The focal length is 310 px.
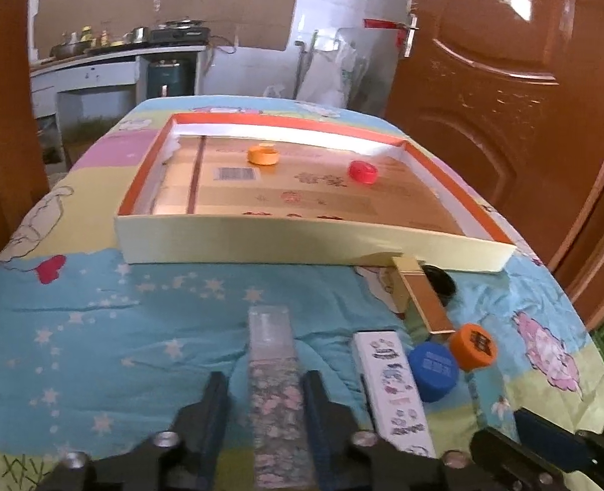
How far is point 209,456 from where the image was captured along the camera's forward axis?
2.60 inches

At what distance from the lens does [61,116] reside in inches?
49.90

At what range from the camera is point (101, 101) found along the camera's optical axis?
4.848 ft

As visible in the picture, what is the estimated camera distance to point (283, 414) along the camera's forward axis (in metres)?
0.10

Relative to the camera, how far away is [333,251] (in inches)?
7.37

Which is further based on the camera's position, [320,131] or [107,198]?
[320,131]

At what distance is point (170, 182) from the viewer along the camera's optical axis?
0.778 ft

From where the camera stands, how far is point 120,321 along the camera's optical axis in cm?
12.8

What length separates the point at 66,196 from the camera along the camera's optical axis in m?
0.20

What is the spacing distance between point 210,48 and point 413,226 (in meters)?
1.92

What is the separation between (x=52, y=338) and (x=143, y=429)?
0.226 feet

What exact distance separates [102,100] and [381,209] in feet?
6.46

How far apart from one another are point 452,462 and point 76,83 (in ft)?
6.19

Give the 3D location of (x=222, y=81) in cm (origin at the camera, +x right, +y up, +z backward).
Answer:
(-46.9, 108.8, -176.5)

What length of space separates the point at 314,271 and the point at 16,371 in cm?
17.4

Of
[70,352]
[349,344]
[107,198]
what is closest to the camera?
[70,352]

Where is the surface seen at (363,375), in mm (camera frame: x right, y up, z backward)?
(29, -58, -130)

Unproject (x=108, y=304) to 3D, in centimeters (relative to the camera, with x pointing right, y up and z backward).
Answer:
(-9.9, -2.7, -13.4)

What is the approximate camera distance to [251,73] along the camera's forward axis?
5.896ft

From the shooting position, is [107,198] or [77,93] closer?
[107,198]

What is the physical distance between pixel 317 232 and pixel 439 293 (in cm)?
8.7

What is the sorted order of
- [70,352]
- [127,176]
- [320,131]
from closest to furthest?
[70,352]
[127,176]
[320,131]

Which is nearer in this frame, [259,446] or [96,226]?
[259,446]
